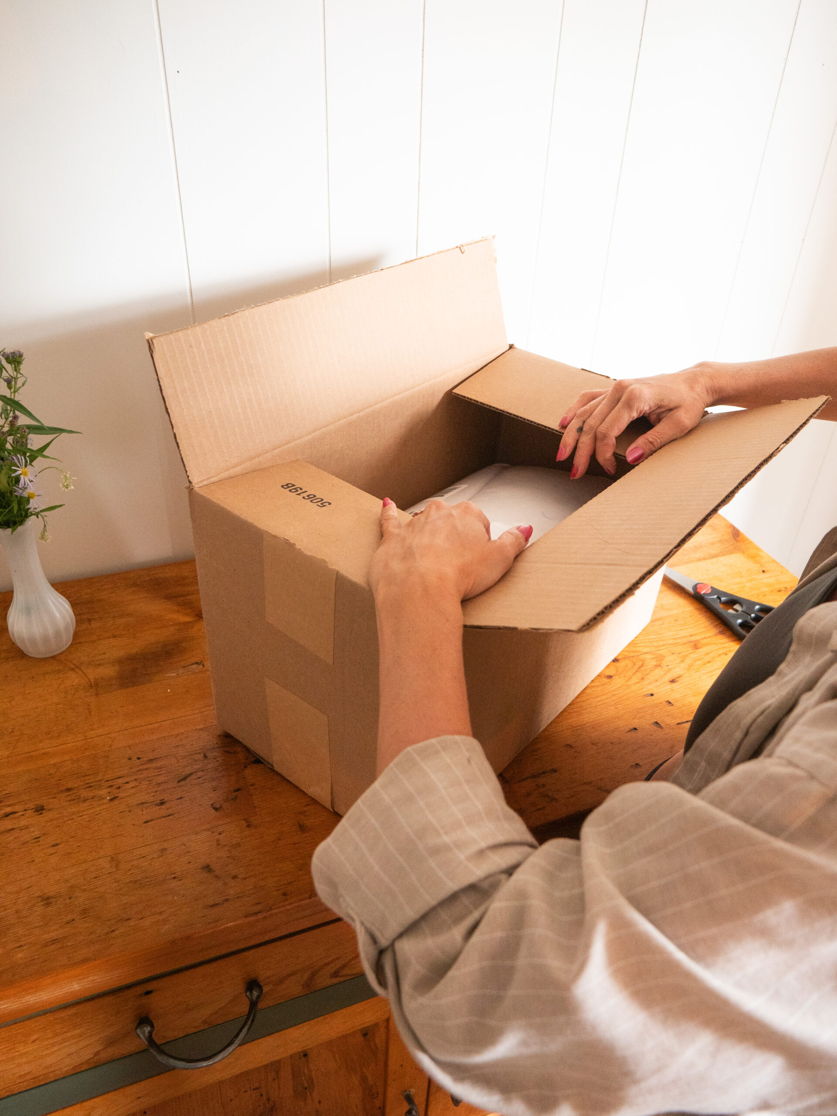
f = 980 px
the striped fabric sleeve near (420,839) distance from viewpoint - 60.9 centimeters
